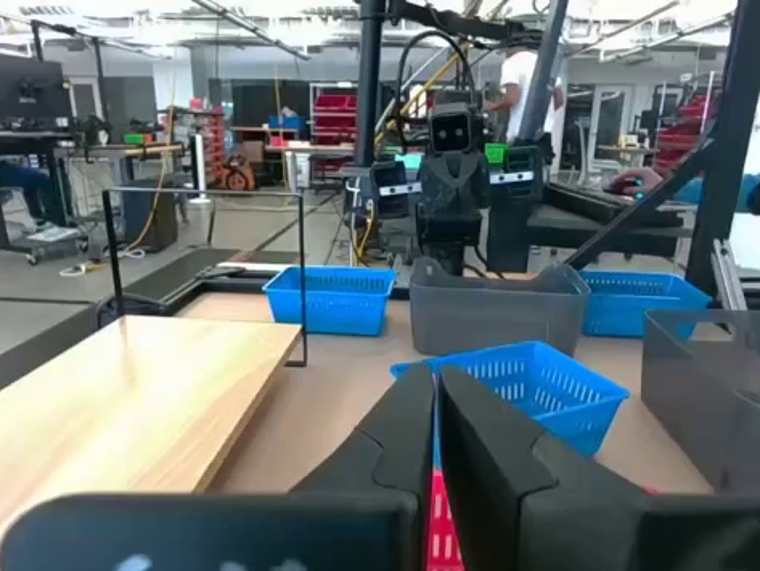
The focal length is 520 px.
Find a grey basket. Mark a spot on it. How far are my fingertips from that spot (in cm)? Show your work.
Where the fingertips would meet: pixel (436, 386), depth ≈ 11.0 cm
Grey basket: pixel (474, 312), depth ≈ 56.4 cm
Ahead = object depth - fingertip depth = 56.4 - 11.0 = 45.4 cm
Right of the fingertips ≈ 8.3 cm
Down from the fingertips ≈ 0.0 cm
Total distance = sqrt(ahead^2 + right^2 + down^2) = sqrt(45.4^2 + 8.3^2 + 0.0^2) = 46.2 cm
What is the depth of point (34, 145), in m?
3.23
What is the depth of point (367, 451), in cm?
6.8
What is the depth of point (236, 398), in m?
0.40
